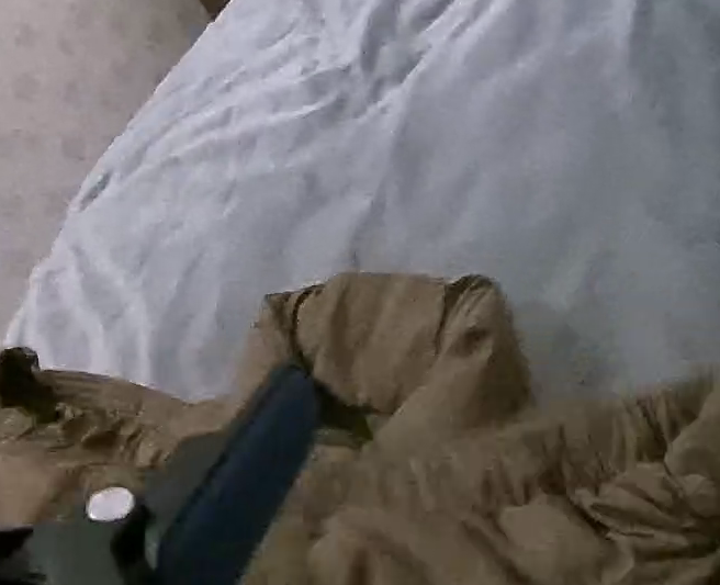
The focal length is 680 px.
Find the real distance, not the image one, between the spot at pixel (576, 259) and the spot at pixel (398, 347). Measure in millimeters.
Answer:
About 125 millimeters.
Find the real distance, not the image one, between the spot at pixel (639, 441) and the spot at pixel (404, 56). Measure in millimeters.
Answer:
About 518 millimeters.
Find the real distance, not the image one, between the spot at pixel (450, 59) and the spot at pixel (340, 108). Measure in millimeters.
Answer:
About 123 millimeters.
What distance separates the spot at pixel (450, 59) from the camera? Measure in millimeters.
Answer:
About 625 millimeters.
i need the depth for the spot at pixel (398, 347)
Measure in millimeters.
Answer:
About 389 millimeters.
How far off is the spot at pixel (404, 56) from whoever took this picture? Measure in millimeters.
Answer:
About 678 millimeters.
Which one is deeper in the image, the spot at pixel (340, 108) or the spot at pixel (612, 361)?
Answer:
The spot at pixel (340, 108).
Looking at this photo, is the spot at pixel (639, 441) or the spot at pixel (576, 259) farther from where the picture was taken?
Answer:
The spot at pixel (576, 259).
